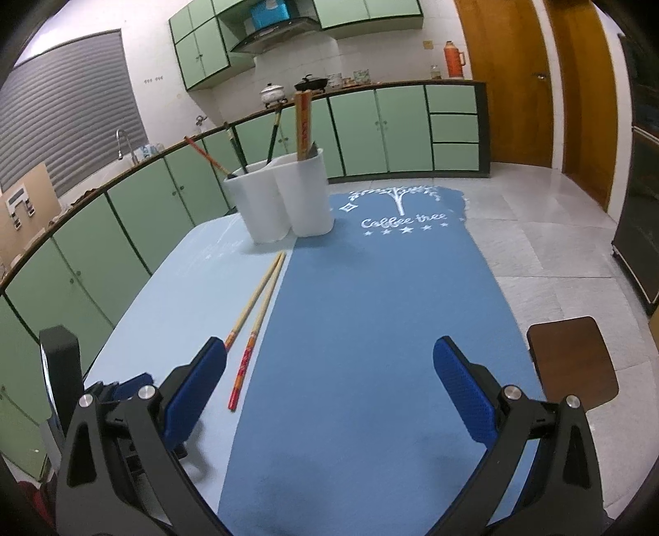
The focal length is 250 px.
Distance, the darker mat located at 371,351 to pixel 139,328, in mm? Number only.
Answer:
350
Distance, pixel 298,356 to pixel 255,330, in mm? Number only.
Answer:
61
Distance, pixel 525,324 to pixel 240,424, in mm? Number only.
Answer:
917
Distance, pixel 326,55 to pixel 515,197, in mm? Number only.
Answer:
2015
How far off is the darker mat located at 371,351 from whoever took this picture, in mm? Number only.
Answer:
214
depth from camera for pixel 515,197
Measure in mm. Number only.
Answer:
1324
